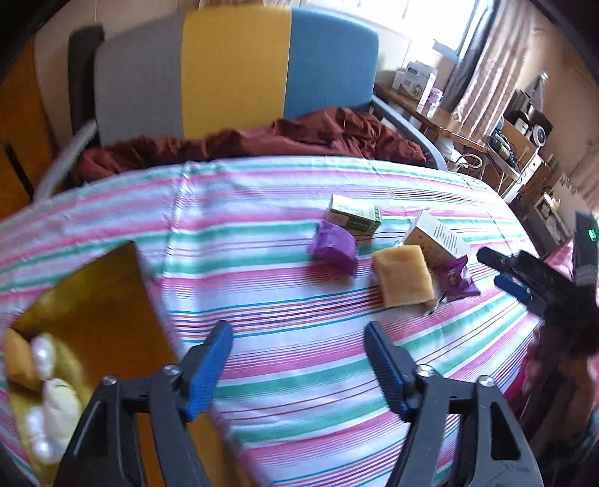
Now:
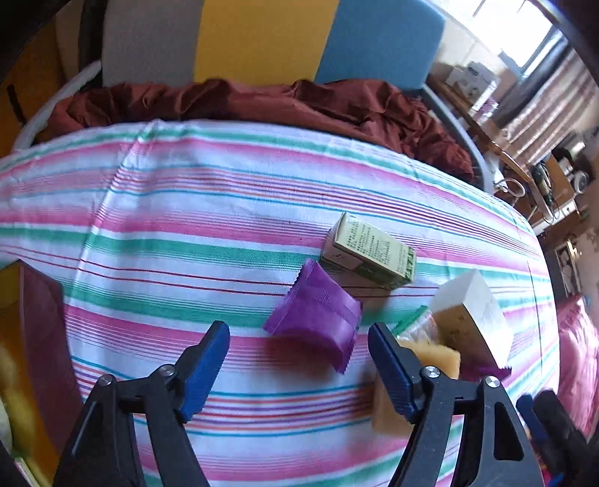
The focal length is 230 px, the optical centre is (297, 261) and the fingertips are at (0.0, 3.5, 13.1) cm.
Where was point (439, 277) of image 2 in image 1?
[404, 226]
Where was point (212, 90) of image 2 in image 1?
[227, 138]
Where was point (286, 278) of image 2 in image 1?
[310, 235]
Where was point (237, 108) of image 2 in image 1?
[247, 148]
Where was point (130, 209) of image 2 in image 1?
[198, 216]
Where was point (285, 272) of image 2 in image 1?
[308, 232]
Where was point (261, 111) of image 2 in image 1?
[264, 148]
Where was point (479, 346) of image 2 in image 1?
[441, 252]
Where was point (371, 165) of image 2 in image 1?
[342, 169]
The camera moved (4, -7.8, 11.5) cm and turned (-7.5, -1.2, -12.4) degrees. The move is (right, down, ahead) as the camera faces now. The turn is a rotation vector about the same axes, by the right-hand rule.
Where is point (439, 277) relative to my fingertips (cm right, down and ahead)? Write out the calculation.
In image 1: (404, 226)
Lens distortion: too large to triangulate
Depth ~ 20.9 cm
Right of the camera ~ 15.0 cm
Down from the camera ~ 1.7 cm
Offset = (right, down, depth) - fingertips = (15.0, 1.7, 20.9) - (0.0, 3.5, 13.1) = (15.0, -1.8, 7.8) cm
Would the fingertips close on that exact spot? no
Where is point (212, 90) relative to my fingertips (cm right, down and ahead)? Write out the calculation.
In image 1: (227, 138)
Lens distortion: too large to triangulate
Depth ~ 20.2 cm
Right of the camera ~ -10.1 cm
Down from the camera ~ -20.3 cm
Offset = (right, down, depth) - fingertips = (-10.1, -20.3, 20.2) - (0.0, 3.5, 13.1) = (-10.1, -23.8, 7.1) cm
Would the fingertips close on that exact spot? no
